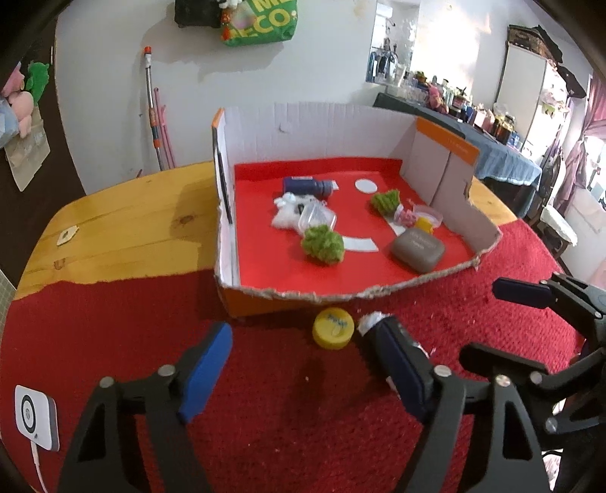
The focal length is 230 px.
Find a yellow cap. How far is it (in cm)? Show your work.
Location: (333, 328)
Opposite edges: (314, 320), (352, 336)
Size in the image = sqrt((352 - 314)^2 + (336 - 320)^2) = 41 px
Real size ≈ 2.9 cm
Distance from the camera = focal length * real size / size in the image = 230 * 2.9 / 41 = 16.3 cm
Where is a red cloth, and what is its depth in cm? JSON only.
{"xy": [113, 322], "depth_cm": 15.1}
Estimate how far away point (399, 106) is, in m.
0.91
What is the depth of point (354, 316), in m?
0.18
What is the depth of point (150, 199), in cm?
27.8
